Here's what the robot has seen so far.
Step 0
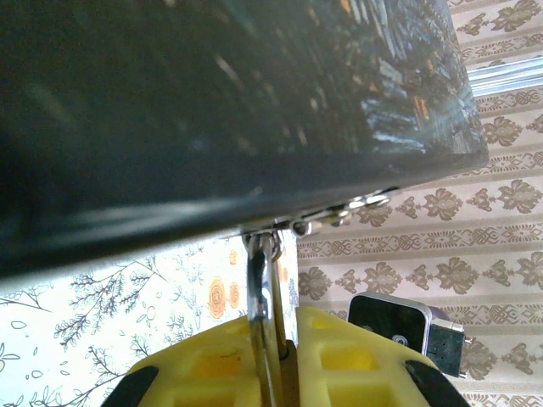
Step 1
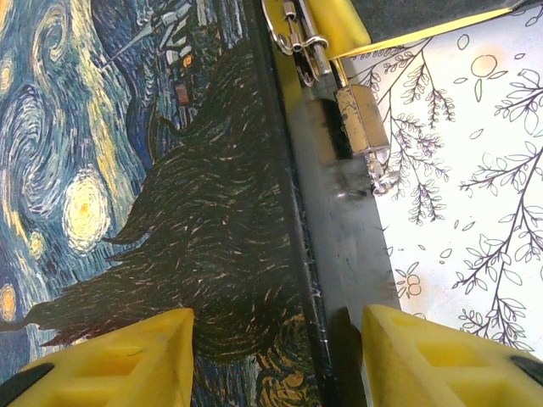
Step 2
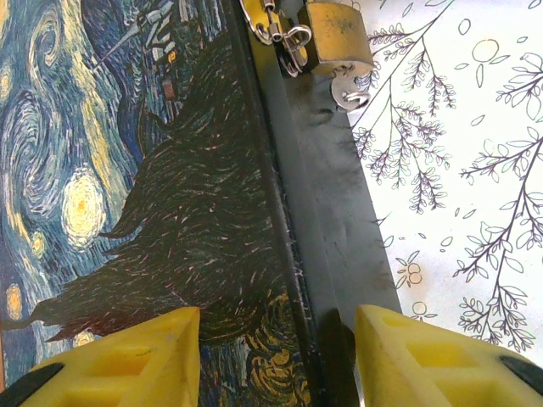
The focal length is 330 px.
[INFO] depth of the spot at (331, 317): 3.4 inches
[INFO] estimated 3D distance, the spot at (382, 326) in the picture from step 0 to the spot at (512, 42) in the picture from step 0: 27.6 inches
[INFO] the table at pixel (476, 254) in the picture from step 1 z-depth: 5.2 inches
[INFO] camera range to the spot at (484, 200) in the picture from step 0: 25.2 inches
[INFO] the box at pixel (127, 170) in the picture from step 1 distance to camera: 4.4 inches
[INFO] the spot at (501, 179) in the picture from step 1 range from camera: 5.0 inches
